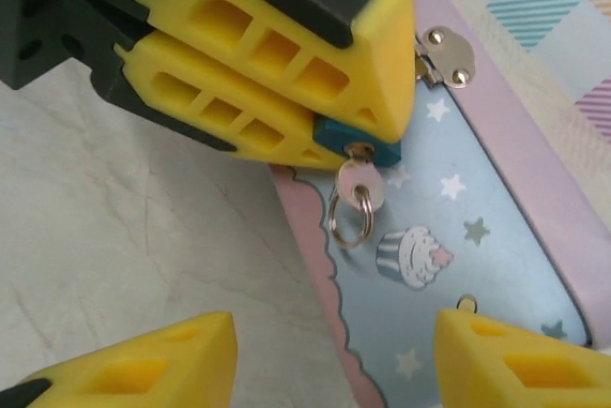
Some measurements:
Question: Is the gap between the fingertips and the blue cartoon tin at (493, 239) smaller than 7 cm?
Answer: yes

Question: I'm trying to aim at the silvery key — tell me the sideways and up/down shift. Answer in cm.
Answer: 0.8 cm right / 2.3 cm up

Question: What is the distance between the camera and the silvery key? Answer in cm.
Answer: about 10.9 cm

Question: Where does the small teal padlock sit relative to the end effector, in its frame, along all three axes? Answer in cm.
Answer: 0.4 cm right / 3.2 cm up / 3.5 cm forward

